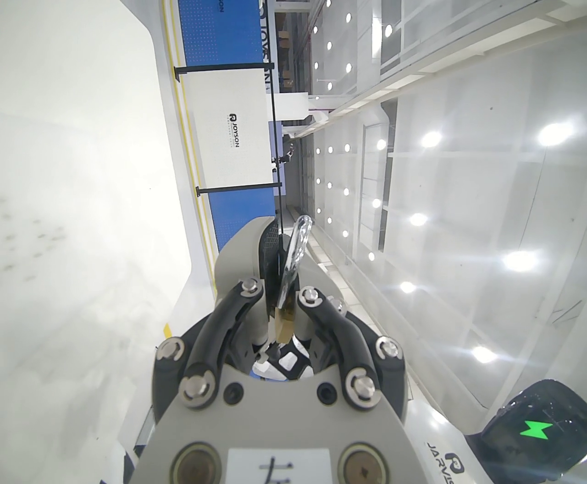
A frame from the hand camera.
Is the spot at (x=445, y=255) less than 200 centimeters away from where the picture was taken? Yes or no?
no
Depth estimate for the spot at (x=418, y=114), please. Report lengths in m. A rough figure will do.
~4.33 meters
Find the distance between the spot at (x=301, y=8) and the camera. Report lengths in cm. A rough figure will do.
~584 centimeters
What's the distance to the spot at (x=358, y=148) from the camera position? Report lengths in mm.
~6186 millimeters
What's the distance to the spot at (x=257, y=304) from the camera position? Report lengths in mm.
~91 millimeters
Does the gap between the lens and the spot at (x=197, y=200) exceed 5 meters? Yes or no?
no
